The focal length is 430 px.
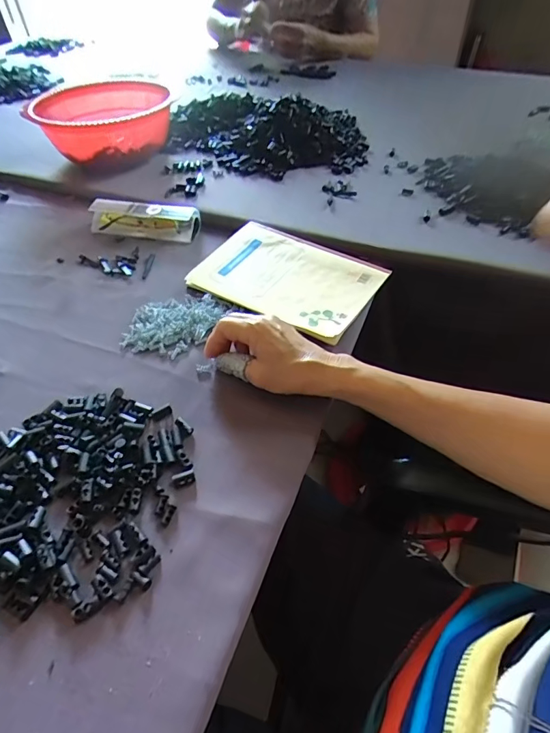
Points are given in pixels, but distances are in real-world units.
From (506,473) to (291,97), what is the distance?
72.8 centimetres

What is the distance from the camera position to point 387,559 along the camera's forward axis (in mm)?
434

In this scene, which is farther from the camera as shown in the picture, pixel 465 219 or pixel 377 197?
pixel 377 197

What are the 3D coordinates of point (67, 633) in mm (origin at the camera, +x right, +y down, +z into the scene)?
(-136, 175, 282)

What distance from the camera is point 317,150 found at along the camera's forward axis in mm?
733

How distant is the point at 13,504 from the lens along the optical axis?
33.3 centimetres

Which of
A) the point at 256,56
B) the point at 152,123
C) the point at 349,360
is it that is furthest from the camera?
the point at 256,56

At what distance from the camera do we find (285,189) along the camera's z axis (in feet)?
2.237

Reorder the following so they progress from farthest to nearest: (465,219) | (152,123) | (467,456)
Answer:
1. (152,123)
2. (465,219)
3. (467,456)

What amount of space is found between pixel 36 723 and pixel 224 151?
30.83 inches

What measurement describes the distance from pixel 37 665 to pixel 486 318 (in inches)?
23.86

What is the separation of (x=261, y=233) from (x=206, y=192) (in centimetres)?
18.3

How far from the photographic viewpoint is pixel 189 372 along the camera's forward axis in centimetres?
43.6

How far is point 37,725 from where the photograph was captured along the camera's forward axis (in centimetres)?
25.2

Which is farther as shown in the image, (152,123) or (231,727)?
(152,123)

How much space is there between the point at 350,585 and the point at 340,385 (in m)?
0.215

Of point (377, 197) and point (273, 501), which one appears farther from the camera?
point (377, 197)

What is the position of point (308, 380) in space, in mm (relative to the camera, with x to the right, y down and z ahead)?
(30, 12, 381)

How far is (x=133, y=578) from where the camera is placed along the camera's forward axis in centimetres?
30.0

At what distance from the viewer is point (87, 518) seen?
331mm

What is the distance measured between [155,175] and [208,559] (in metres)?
0.669

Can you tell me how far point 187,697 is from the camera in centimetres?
25.9

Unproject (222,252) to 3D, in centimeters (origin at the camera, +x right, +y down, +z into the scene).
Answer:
(-6.7, -14.7, 55.5)
